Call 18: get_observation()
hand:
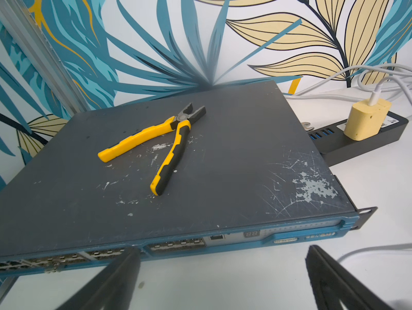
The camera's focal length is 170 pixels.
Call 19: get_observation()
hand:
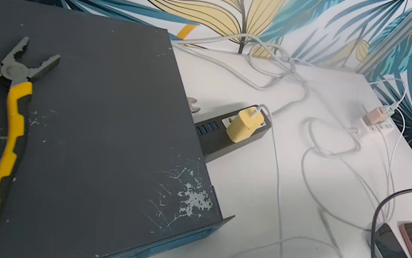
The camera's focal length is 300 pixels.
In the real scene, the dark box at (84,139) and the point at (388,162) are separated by 67.8 centimetres, point to point.
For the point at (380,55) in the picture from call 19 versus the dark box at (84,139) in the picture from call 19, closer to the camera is the dark box at (84,139) in the picture from call 19.
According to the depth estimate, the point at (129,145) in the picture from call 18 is 28.1 centimetres from the camera.
